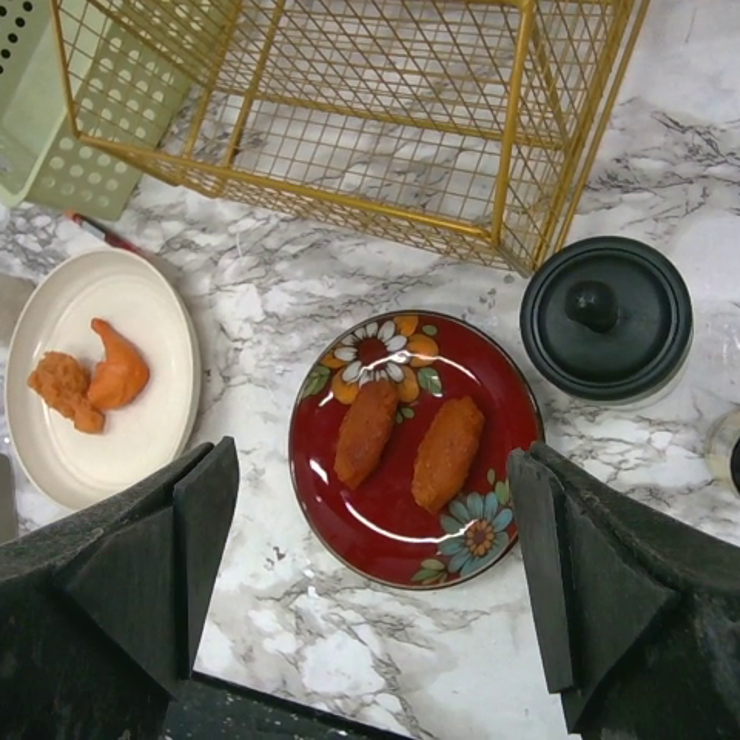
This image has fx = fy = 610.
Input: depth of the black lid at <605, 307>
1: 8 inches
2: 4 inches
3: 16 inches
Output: 1
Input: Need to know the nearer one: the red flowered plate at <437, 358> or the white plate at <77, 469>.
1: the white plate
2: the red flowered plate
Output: 2
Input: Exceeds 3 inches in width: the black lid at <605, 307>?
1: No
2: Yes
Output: 1
